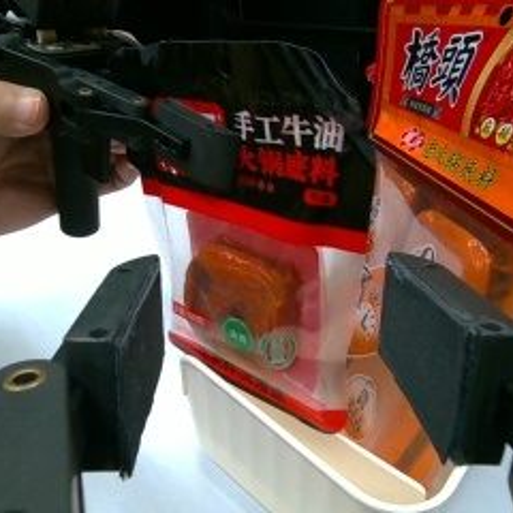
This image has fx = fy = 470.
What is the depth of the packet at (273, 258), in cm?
19.5
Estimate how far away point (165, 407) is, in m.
0.31
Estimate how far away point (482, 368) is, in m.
0.07
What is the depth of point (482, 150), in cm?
19.8
